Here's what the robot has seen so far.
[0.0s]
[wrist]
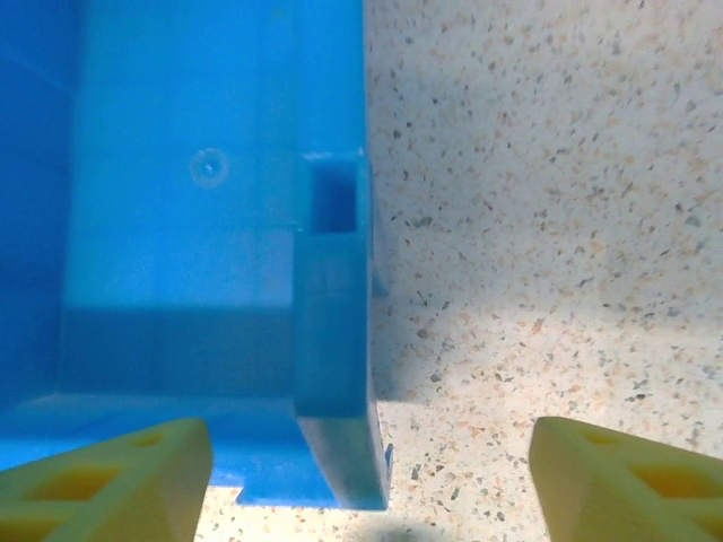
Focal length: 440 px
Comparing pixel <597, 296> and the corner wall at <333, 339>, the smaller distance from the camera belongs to the corner wall at <333, 339>.
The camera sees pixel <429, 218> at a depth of 17.6 centimetres.
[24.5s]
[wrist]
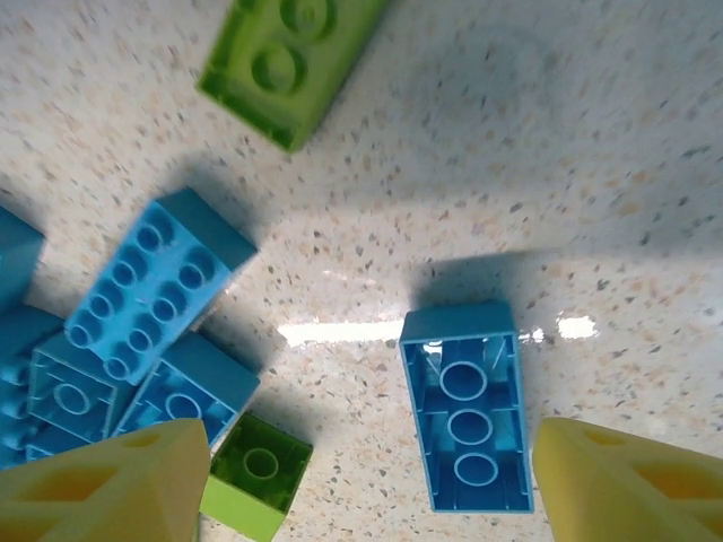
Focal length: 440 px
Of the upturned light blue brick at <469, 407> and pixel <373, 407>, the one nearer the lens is the upturned light blue brick at <469, 407>.
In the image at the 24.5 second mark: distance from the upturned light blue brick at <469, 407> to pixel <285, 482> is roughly 7.7 centimetres
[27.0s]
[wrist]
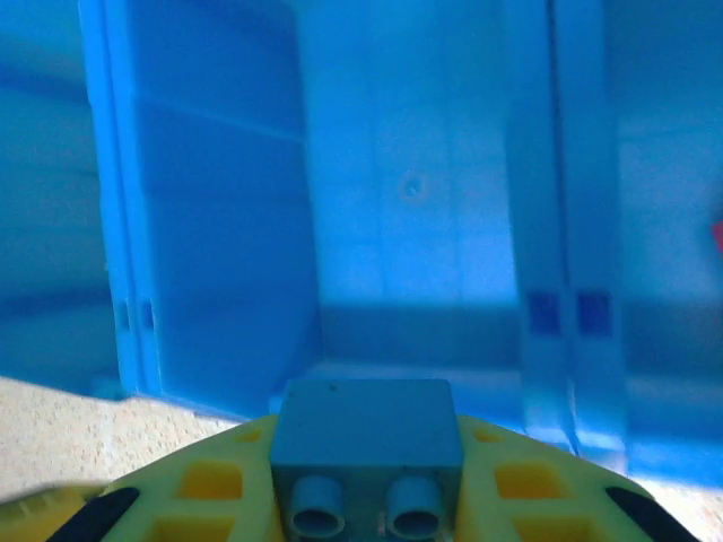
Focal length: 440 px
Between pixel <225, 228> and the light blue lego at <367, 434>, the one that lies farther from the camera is pixel <225, 228>.
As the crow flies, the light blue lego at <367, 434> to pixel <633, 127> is 17.8 centimetres.
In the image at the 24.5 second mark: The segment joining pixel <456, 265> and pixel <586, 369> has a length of 5.4 centimetres.
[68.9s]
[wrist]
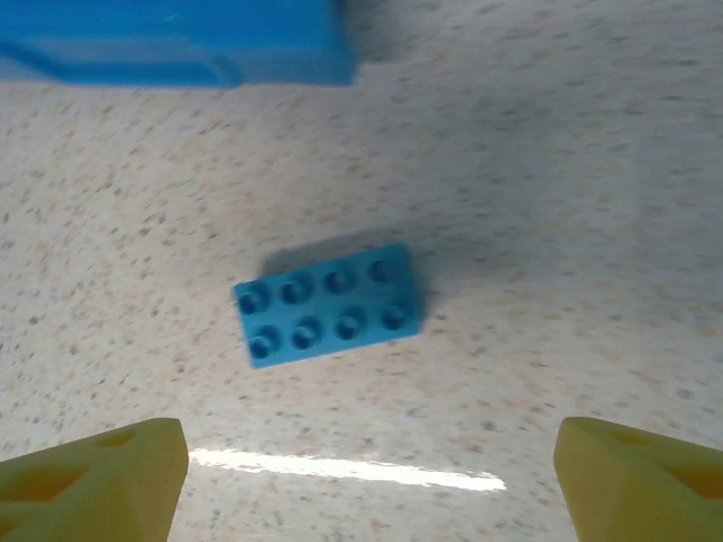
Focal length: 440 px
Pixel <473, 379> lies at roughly 16.5 centimetres from the camera.
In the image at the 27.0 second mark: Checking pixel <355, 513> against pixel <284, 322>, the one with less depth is pixel <355, 513>.
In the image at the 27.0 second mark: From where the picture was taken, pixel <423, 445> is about 7.4 centimetres away.
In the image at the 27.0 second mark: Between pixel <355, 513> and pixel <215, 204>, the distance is 15.0 centimetres.
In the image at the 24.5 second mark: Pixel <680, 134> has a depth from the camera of 11.3 centimetres.
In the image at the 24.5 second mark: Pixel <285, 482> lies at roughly 16.1 centimetres from the camera.
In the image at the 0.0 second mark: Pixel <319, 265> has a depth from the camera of 6.7 centimetres.
